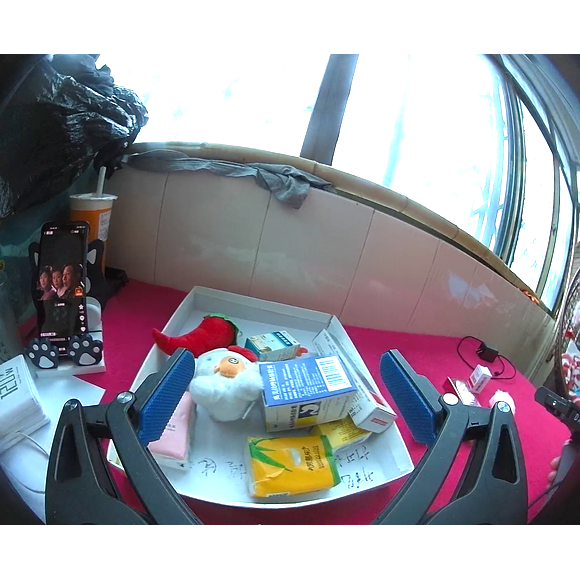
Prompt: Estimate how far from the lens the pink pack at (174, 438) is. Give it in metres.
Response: approx. 0.129 m

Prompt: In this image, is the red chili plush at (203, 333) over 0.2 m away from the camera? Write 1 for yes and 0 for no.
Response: 1

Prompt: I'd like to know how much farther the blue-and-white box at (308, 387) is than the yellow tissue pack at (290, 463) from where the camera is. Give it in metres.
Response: approx. 0.039 m

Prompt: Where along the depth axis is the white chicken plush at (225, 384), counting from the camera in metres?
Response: approx. 0.169 m

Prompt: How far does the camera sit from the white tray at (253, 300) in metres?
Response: approx. 0.373 m

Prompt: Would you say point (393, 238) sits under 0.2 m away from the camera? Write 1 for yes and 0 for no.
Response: 0

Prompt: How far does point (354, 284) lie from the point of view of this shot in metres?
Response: approx. 0.444 m

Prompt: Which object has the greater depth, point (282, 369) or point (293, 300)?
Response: point (293, 300)

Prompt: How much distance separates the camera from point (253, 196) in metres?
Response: approx. 0.360 m

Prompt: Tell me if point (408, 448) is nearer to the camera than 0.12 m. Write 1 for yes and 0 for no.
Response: 0

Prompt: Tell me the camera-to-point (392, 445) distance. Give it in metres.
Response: approx. 0.171 m

